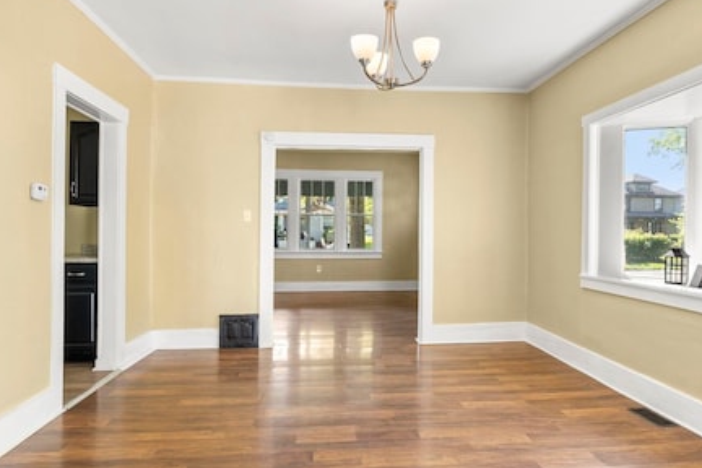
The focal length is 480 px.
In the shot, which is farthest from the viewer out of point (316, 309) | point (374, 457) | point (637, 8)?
point (316, 309)

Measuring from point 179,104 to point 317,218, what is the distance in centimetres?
451

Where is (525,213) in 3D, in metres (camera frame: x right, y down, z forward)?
(1.88, -0.22, 5.11)

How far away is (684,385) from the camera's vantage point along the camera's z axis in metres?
2.87

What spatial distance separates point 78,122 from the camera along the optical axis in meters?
4.37

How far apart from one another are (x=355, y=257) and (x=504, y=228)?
4278mm

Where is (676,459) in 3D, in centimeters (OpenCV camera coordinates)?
(168, 116, 245)

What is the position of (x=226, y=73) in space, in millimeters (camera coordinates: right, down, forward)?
(-1183, -1536, 4651)

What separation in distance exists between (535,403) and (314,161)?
6.51 m

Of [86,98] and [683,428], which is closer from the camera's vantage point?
[683,428]

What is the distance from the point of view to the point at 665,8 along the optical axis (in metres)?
2.98

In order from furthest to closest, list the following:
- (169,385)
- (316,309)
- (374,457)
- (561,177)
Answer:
(316,309) > (561,177) > (169,385) > (374,457)

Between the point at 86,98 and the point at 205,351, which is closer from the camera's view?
the point at 86,98

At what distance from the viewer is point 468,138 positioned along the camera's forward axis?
16.5ft

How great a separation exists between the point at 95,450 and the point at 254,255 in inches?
97.8

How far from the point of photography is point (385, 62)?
3072 millimetres

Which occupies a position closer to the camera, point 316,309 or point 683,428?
point 683,428

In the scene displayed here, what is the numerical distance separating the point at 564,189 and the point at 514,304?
141cm

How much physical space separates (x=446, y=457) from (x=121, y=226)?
307 cm

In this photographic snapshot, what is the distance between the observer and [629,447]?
2.58m

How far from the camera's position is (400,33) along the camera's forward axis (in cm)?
360

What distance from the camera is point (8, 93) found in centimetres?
259

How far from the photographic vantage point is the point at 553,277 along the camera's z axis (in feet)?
15.0
